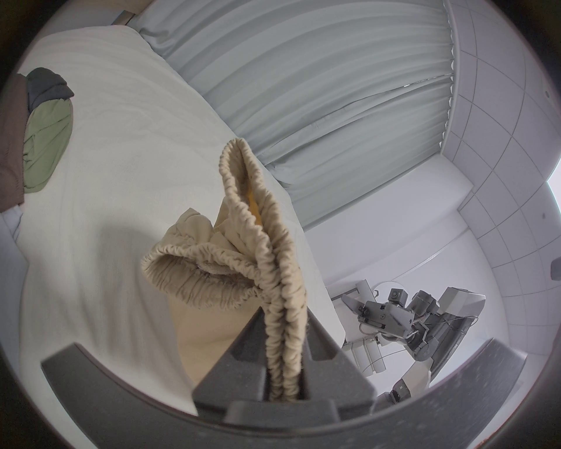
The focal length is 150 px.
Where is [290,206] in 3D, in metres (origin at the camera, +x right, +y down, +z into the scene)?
(0.093, -0.171, 1.413)

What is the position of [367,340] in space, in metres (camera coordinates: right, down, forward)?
(1.264, 1.684, 1.684)

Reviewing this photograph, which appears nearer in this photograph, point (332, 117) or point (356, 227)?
point (332, 117)

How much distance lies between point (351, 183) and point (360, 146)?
518 millimetres

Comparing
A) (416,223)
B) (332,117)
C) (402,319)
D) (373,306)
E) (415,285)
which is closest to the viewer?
(402,319)

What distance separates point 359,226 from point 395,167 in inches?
37.46

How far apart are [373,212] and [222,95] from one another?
83.65 inches

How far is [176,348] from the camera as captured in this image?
14.5cm

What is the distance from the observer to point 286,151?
1.209 m

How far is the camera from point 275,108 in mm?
931

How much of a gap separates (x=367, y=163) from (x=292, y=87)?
1.177m

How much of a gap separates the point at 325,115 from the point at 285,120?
333 millimetres

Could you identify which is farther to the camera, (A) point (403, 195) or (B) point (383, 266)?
(B) point (383, 266)

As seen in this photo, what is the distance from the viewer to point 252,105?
870 mm

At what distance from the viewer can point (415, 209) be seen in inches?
63.88

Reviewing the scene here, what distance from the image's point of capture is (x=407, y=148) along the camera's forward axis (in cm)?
141.9

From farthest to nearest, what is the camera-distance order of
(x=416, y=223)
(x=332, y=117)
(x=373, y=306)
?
(x=416, y=223) > (x=332, y=117) > (x=373, y=306)

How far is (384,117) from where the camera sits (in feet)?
3.508

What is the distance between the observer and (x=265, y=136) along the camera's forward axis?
1.112 meters

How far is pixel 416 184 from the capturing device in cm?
168.0

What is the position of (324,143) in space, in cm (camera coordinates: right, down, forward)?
(39.1, -72.5, 123.1)

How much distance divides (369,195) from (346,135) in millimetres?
1127
